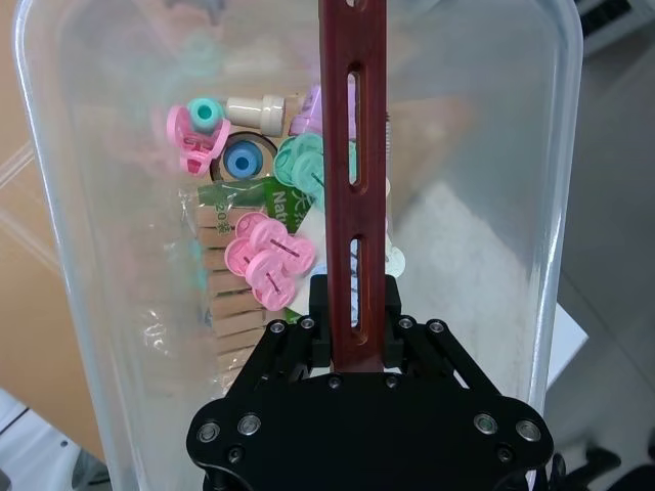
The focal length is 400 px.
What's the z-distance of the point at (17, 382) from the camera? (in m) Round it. 0.45 m
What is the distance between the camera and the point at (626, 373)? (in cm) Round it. 123 cm
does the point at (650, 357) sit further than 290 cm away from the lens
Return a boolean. false
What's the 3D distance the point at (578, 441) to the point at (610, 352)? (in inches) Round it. 11 in
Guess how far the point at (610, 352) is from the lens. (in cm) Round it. 121 cm
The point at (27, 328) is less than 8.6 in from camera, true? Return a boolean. false
